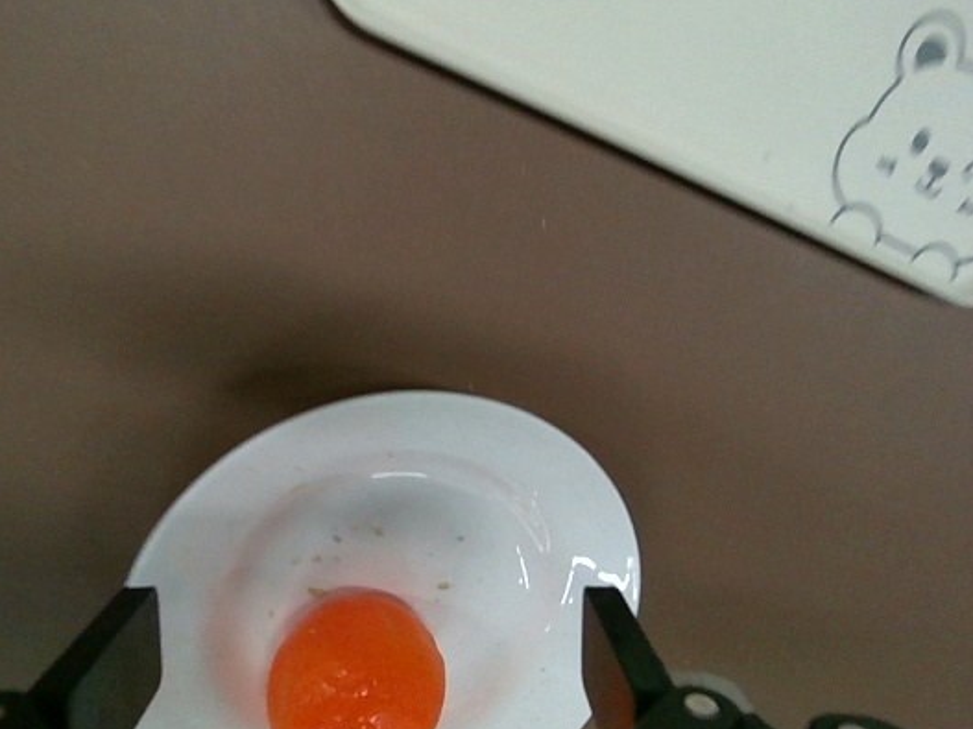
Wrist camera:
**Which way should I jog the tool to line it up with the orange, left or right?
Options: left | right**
left

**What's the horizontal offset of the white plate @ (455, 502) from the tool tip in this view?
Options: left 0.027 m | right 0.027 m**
right 0.027 m

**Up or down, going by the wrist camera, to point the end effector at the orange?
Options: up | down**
down

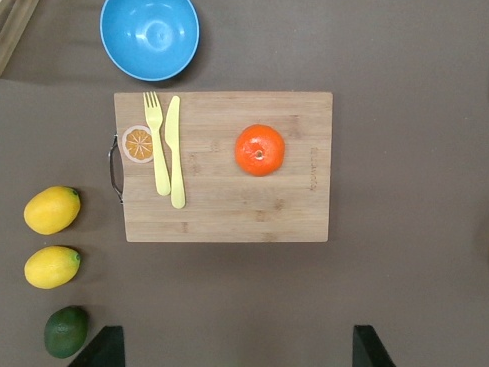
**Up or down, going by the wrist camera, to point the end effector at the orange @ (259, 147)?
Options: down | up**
up

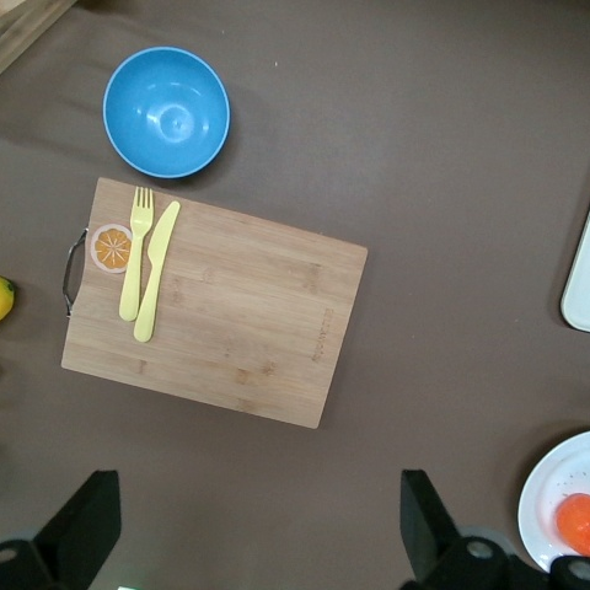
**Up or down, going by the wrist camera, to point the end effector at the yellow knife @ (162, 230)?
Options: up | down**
up

